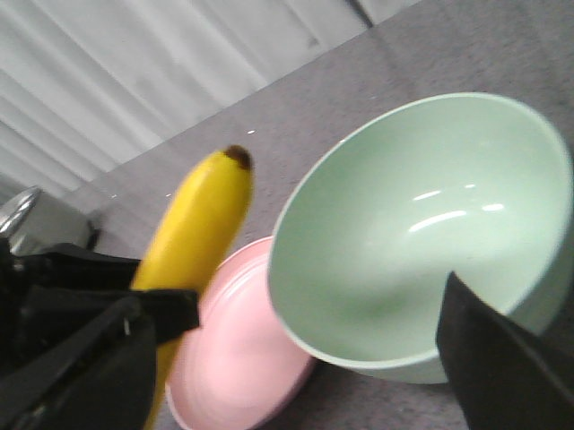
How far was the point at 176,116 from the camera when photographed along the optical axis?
97.5 cm

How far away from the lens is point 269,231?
53.0cm

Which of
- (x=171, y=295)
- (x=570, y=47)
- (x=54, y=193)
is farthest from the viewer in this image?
(x=54, y=193)

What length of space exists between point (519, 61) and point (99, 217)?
895mm

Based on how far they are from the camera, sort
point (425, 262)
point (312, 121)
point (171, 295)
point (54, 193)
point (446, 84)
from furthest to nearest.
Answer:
1. point (54, 193)
2. point (312, 121)
3. point (446, 84)
4. point (425, 262)
5. point (171, 295)

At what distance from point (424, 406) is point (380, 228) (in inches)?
5.24

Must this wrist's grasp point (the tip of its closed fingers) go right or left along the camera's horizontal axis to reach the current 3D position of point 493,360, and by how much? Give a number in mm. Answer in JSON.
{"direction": "right", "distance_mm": 39}

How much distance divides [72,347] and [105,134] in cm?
110.6

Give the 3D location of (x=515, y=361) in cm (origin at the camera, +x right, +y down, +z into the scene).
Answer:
(4.2, 2.9, 8.1)

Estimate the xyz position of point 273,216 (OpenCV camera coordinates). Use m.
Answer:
(-0.013, 0.014, 0.545)

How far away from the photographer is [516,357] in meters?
0.081

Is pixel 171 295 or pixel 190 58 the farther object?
pixel 190 58

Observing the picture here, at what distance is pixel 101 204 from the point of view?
3.539ft

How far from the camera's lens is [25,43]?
90.6 cm

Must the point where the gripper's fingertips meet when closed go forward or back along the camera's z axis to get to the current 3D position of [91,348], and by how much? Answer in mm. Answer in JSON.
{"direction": "back", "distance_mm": 29}

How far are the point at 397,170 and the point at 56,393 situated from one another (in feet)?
1.020

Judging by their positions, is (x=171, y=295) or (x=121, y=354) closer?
(x=121, y=354)

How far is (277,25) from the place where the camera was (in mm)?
732

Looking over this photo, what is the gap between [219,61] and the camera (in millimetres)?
822

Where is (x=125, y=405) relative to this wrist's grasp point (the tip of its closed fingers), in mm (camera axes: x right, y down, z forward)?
(-39, 14, -15)

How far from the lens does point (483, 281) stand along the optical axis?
0.297 m

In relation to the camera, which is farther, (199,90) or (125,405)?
(199,90)

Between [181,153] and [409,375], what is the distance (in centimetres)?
77.7

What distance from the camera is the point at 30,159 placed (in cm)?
128.2

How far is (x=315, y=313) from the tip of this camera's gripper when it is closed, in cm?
19.3

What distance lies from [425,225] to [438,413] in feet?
0.449

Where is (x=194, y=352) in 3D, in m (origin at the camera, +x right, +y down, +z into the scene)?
(-0.092, 0.152, 0.455)
